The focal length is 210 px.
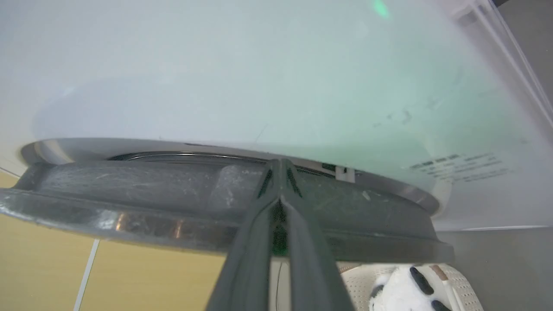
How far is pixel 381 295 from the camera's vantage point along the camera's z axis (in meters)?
0.47

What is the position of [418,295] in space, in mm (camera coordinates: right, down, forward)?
(271, 270, 387)

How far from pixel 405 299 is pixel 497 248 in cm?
20.8

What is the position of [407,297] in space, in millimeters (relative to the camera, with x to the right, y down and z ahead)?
(258, 283, 402)

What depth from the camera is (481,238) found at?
1.375ft

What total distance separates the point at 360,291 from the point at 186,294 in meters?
0.78

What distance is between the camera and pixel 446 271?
1.153 ft

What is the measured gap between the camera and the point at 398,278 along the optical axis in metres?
0.43

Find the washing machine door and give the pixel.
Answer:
[173,190]

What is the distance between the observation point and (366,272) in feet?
1.71

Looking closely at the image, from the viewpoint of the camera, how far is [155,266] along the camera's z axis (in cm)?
87.9

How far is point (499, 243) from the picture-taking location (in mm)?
394

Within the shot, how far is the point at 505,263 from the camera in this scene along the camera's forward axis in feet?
1.24

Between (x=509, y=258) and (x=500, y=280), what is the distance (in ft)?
0.14
